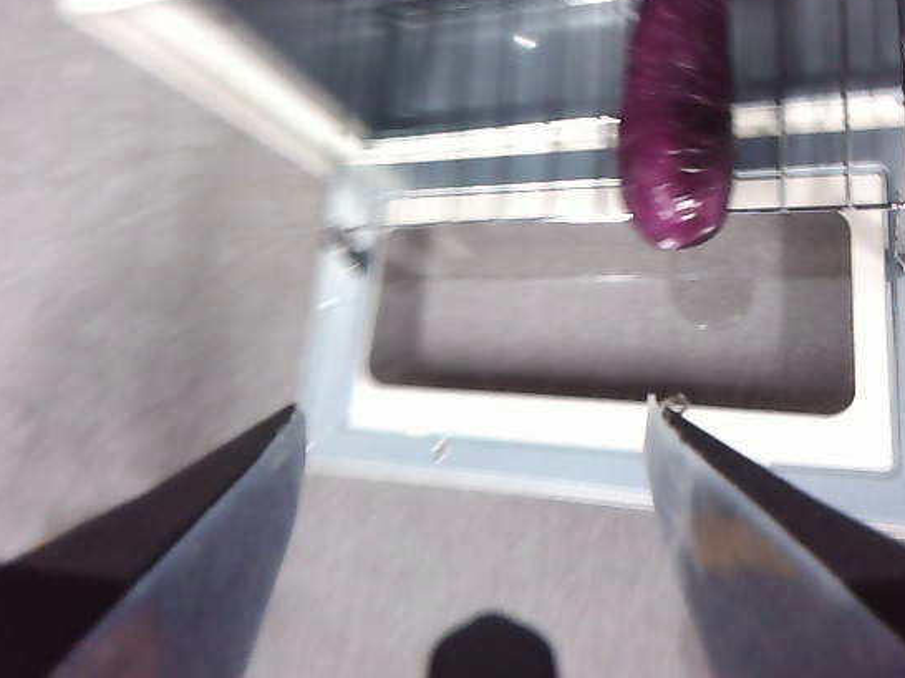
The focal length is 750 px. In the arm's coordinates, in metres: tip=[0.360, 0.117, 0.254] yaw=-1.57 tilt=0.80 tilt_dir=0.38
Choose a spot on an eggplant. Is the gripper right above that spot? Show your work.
Eggplant: at (680, 98)
Where the gripper would land: (661, 508)
Offset right in the image: about 0.034 m
Offset up in the image: about 0.127 m
Image right, in the arm's axes = (cos(yaw), sin(yaw)) = (cos(-1.57), sin(-1.57)) = (0.001, -1.000)
Image up, in the arm's axes = (-sin(yaw), cos(yaw)) = (1.000, 0.001)
Move = offset right * image right + offset up * image up = 0.034 * (0.001, -1.000) + 0.127 * (1.000, 0.001) = (0.127, -0.034) m
New position = tip + move = (0.360, 0.117) + (0.127, -0.034) = (0.487, 0.083) m
Length of the move = sqrt(0.127^2 + (-0.034)^2) = 0.131 m
Lined up (within 0.02 m)? 0.131 >= 0.02, so no
